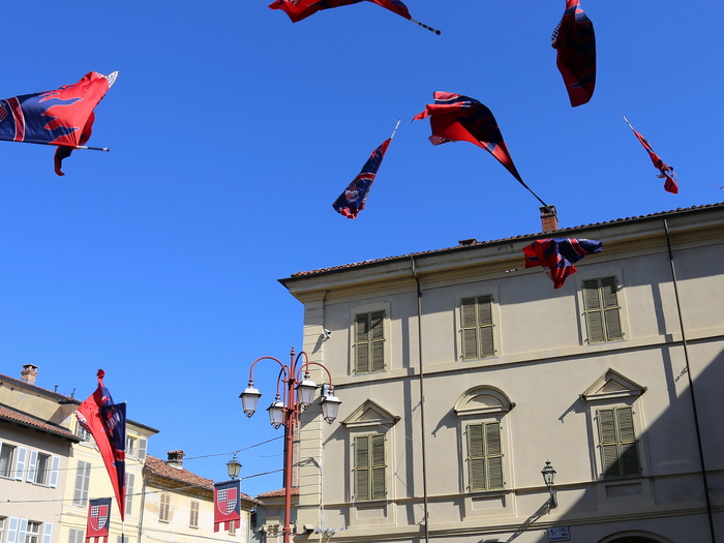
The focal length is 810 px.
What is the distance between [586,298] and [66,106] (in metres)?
14.4

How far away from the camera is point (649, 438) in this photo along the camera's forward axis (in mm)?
19303

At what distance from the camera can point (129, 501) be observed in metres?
39.3

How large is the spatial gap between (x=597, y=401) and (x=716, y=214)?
5.76 m

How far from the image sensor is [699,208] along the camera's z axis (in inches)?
808

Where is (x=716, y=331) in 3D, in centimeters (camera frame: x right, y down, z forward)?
(886, 150, 1956)

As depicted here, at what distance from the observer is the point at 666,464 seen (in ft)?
62.0

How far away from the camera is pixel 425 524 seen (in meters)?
20.7

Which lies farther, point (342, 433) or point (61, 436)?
point (61, 436)

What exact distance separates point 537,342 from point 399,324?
160 inches

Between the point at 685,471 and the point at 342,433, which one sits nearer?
the point at 685,471

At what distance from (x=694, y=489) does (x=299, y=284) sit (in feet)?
41.0

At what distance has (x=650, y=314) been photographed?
67.2ft

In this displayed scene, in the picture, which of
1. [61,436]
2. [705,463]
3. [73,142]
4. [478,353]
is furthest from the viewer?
[61,436]

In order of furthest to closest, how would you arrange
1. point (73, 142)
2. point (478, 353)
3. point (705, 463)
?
point (478, 353), point (705, 463), point (73, 142)

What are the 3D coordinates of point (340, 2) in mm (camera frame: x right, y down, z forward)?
(-255, -3425, 10524)

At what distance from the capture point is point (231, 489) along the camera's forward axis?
19108 millimetres

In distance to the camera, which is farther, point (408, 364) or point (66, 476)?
point (66, 476)

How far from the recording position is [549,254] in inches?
680

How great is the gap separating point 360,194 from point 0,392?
1051 inches

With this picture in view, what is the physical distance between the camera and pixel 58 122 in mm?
11108

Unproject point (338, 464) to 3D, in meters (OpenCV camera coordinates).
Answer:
(-0.62, 5.33, 22.37)

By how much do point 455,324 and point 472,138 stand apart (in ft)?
37.4
